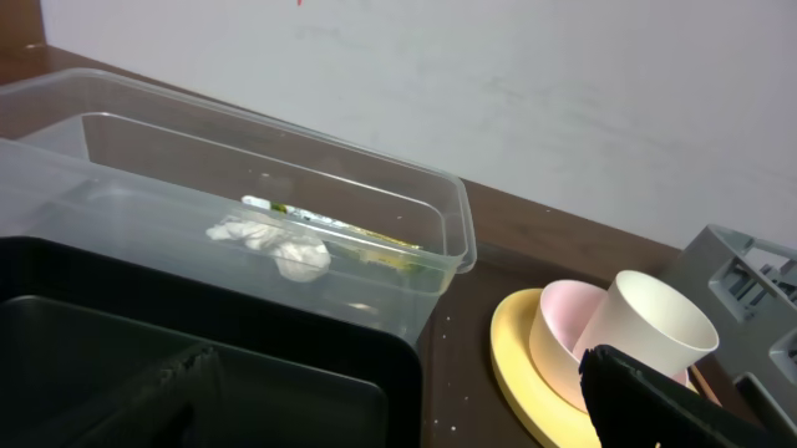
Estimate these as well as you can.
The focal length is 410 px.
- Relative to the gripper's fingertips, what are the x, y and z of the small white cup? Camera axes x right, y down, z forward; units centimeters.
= (20.7, 3.8, 21.8)
